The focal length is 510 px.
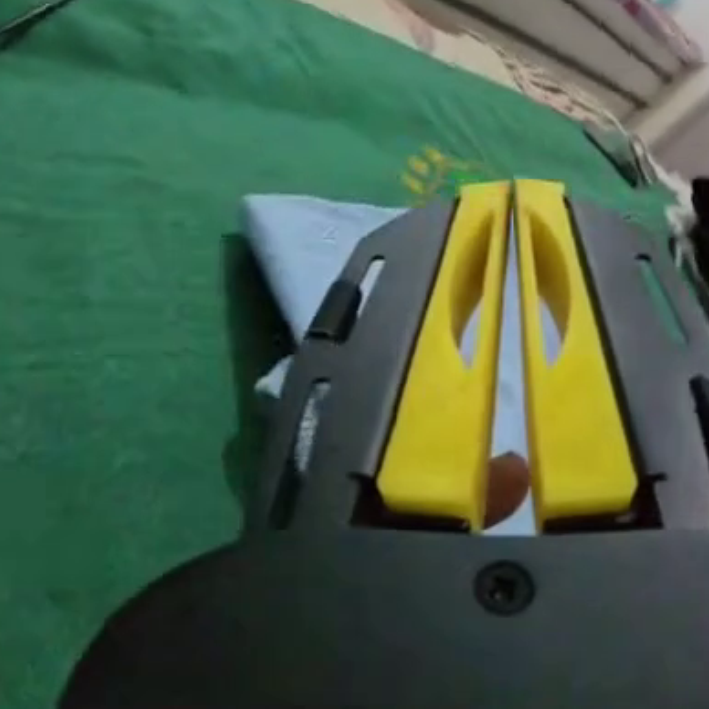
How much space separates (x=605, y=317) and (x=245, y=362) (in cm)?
26.8

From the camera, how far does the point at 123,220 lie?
32.5cm

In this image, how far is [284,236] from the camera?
33.9 centimetres

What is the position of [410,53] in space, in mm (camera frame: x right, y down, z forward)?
(63, -431, 662)

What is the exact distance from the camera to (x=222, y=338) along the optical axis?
32.6cm

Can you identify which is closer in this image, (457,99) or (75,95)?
(75,95)

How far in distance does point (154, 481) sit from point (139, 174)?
0.207 m

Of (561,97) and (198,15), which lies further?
(561,97)

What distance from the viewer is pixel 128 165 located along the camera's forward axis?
0.346m

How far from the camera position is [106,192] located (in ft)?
1.071

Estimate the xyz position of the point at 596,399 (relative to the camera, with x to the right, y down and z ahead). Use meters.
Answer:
(0.036, 0.008, 0.073)

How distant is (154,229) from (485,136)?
525mm

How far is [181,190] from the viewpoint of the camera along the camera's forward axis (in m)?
0.361

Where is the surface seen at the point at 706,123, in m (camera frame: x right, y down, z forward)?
(1.939, -1.228, 2.189)

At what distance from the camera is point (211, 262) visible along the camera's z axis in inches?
13.66

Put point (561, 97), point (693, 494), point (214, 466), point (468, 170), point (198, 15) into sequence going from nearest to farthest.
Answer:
point (693, 494) < point (214, 466) < point (198, 15) < point (468, 170) < point (561, 97)

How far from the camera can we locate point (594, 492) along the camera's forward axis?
6.5 centimetres

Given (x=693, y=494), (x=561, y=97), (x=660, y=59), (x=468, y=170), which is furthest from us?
(x=660, y=59)

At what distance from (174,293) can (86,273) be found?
0.181 feet

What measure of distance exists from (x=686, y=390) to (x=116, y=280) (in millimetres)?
308

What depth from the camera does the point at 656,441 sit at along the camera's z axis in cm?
6.6

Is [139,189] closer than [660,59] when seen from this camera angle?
Yes

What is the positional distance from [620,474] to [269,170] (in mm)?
406
